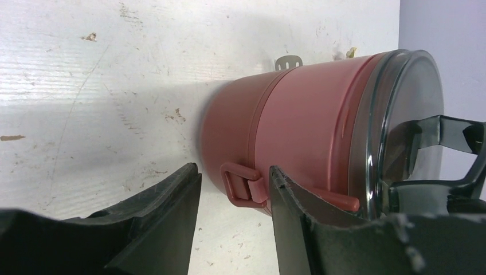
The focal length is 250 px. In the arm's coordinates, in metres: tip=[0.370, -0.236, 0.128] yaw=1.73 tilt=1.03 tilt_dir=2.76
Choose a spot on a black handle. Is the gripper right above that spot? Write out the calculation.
Black handle: pixel (458, 134)
Where the gripper would land: (157, 152)
Error right in the image ≈ 0.150 m
Error up in the image ≈ 0.020 m
Image right, in the arm's axes = (cos(yaw), sin(yaw)) = (cos(1.73), sin(1.73)) = (-0.159, 0.987)
Image up, in the arm's axes = (-sin(yaw), cos(yaw)) = (-0.987, -0.159)
Move = error right × image right + error up × image up = 0.150 × (-0.159, 0.987) + 0.020 × (-0.987, -0.159) = (-0.044, 0.145) m
New position = tip + move = (0.370, -0.236) + (-0.044, 0.145) = (0.326, -0.091) m
Length of the move = √((-0.044)² + 0.145²) = 0.152 m
Lined up (within 0.02 m)? 0.152 ≥ 0.02, so no
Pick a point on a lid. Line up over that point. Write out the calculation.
Lid: pixel (402, 99)
Where the gripper would land: (157, 152)
Error right in the image ≈ 0.083 m
Error up in the image ≈ 0.042 m
Image right, in the arm's axes = (cos(yaw), sin(yaw)) = (cos(1.73), sin(1.73)) = (-0.159, 0.987)
Image up, in the arm's axes = (-sin(yaw), cos(yaw)) = (-0.987, -0.159)
Move = error right × image right + error up × image up = 0.083 × (-0.159, 0.987) + 0.042 × (-0.987, -0.159) = (-0.055, 0.075) m
New position = tip + move = (0.370, -0.236) + (-0.055, 0.075) = (0.315, -0.161) m
Length of the move = √((-0.055)² + 0.075²) = 0.093 m
Lined up before moving (within 0.02 m)? 0.093 ≥ 0.02, so no
